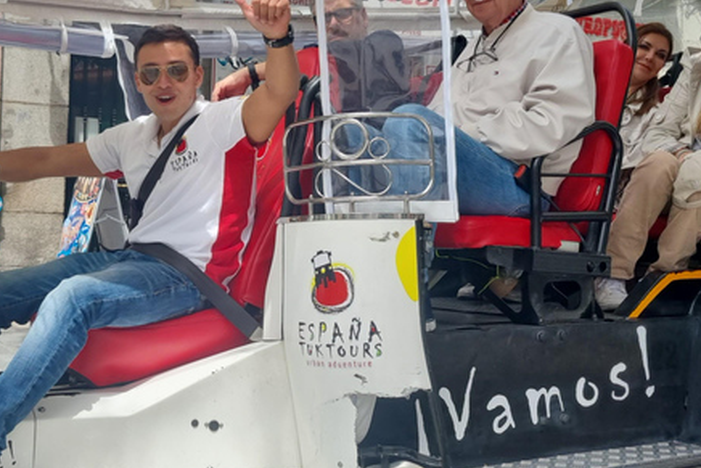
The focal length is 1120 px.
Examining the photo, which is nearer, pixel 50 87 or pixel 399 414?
pixel 399 414

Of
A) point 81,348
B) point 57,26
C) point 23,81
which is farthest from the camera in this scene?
point 23,81

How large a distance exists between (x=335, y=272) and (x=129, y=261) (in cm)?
82

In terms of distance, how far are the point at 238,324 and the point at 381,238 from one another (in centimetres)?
67

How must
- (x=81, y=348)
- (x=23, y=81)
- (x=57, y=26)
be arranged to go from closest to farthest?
1. (x=81, y=348)
2. (x=57, y=26)
3. (x=23, y=81)

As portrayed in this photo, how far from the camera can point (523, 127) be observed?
4.19 meters

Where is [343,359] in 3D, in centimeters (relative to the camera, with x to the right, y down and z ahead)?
(-2, 41, 369)

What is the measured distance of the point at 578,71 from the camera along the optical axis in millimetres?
4238

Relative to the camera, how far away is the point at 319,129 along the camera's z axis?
397 centimetres

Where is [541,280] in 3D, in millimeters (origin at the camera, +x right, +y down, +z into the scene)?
(702, 171, 4192)

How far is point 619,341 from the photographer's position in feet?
14.4

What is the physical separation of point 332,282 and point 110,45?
2.10 metres

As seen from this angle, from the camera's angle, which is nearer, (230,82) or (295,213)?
(295,213)

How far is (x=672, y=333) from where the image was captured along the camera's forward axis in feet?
15.0

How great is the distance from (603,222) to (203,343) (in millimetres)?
1600

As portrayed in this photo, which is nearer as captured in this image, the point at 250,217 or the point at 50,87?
the point at 250,217

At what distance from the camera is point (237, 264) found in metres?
4.10

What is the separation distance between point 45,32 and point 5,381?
211 centimetres

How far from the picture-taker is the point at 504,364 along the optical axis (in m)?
4.04

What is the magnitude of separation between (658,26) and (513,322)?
81.5 inches

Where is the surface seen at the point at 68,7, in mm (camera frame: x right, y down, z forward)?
(-1262, -1013, 4948)

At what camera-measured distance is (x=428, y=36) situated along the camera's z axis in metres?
3.92

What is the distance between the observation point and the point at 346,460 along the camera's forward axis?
3.73 meters
